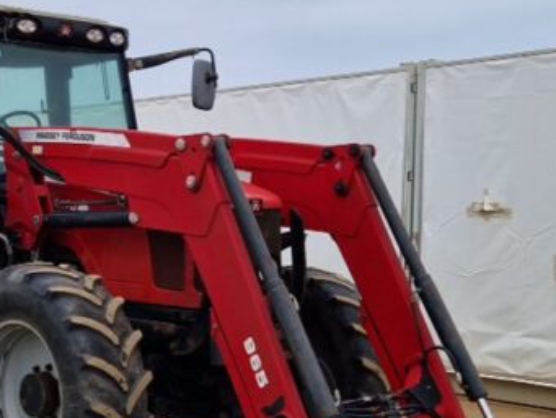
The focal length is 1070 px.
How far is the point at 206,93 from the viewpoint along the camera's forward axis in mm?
6200

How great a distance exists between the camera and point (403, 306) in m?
5.12

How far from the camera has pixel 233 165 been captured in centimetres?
499

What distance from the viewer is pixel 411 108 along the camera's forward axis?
924 centimetres

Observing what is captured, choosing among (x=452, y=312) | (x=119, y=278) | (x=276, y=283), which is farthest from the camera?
(x=452, y=312)

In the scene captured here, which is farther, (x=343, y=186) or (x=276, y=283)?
(x=343, y=186)

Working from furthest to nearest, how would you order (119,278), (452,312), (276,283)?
(452,312), (119,278), (276,283)

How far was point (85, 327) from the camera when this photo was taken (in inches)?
170

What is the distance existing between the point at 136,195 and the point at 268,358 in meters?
1.11

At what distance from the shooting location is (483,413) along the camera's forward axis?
4.76 metres

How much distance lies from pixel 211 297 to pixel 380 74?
5299mm

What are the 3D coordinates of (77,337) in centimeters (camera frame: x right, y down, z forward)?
(-81, 52, 430)

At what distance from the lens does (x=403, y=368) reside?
5111mm

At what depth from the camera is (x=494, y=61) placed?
873 centimetres

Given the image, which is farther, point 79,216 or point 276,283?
point 79,216

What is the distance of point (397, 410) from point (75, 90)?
106 inches

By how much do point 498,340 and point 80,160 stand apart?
458 centimetres

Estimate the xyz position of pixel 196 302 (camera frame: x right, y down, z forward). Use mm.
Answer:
(-371, 426, 4857)

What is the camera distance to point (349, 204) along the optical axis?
205 inches

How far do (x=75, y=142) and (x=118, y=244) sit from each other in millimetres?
539

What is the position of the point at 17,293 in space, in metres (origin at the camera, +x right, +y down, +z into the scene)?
(-1.13, 0.36, 4.56)

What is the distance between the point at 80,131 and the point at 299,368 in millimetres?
1758
